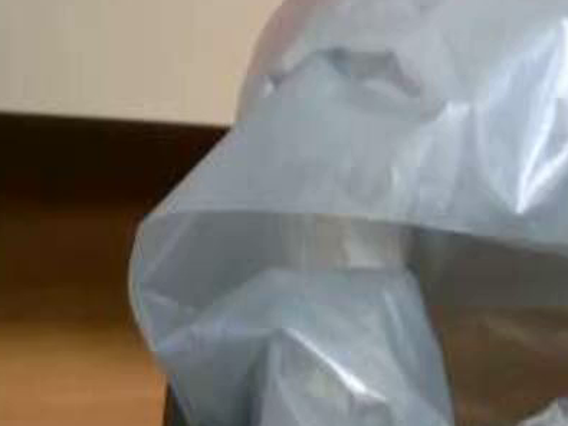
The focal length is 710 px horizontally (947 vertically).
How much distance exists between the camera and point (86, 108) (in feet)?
1.116

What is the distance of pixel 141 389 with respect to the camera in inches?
20.38

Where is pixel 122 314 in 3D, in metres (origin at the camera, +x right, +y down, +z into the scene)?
(-0.130, 0.061, 0.556)

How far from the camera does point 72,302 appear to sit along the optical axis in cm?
54.8

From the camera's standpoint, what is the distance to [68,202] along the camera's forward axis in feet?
2.015

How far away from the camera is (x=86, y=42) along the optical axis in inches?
12.70

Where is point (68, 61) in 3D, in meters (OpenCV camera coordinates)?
(-0.100, -0.053, 0.325)

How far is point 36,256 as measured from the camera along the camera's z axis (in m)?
0.567

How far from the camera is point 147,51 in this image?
333 millimetres

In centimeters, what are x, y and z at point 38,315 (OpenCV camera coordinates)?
(-19.2, 5.9, 53.1)

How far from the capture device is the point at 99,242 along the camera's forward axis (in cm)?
59.6

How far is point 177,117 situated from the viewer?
355 millimetres
